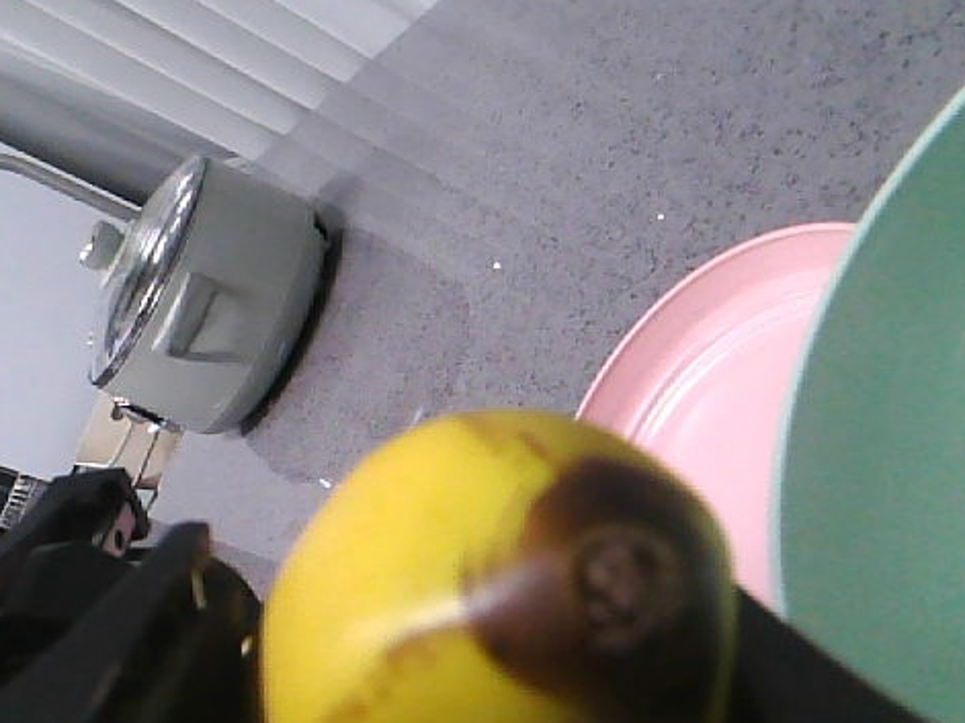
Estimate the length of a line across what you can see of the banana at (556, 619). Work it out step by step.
Actual size ≈ 3.8 cm
Endpoints: (265, 619), (732, 619)
Apparent size = 732 − 265 = 467 px
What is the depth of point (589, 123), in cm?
59.3
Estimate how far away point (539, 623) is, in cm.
7.3
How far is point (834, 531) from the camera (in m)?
0.212
